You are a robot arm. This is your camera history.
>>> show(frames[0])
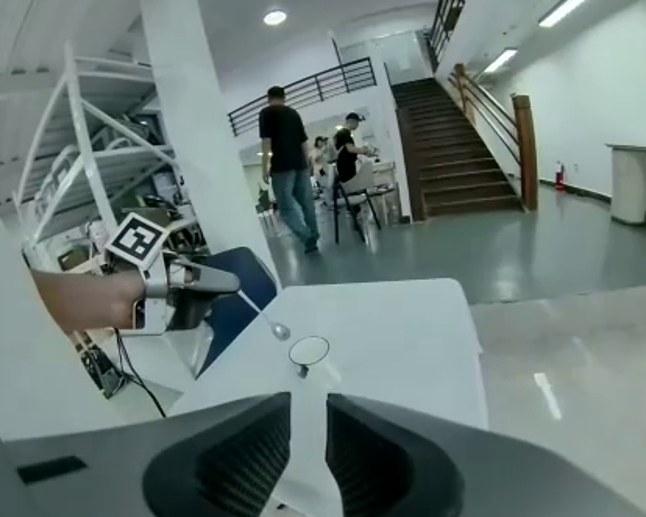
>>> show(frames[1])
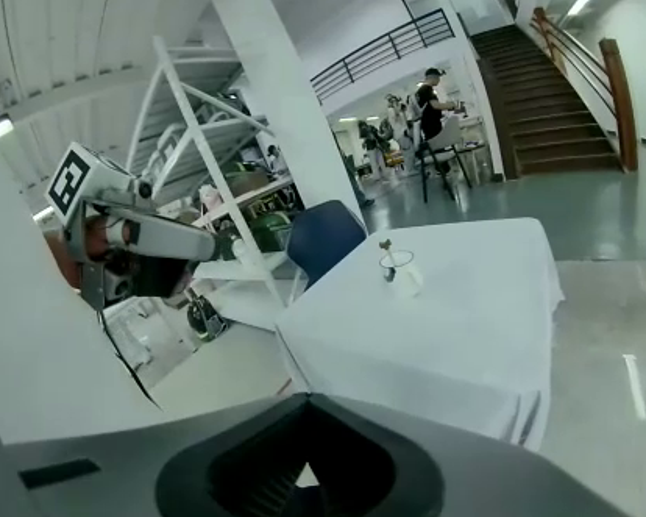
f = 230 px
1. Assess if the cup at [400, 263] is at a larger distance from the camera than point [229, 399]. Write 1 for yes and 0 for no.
0
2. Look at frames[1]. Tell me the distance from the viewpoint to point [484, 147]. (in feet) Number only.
8.3
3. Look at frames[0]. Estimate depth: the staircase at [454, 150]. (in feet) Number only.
11.6
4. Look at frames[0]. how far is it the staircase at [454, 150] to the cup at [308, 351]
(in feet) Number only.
14.1
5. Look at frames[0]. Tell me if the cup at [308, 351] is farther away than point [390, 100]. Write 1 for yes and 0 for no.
0
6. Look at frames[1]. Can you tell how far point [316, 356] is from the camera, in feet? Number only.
1.9
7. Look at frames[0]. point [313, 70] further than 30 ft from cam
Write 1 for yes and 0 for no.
0
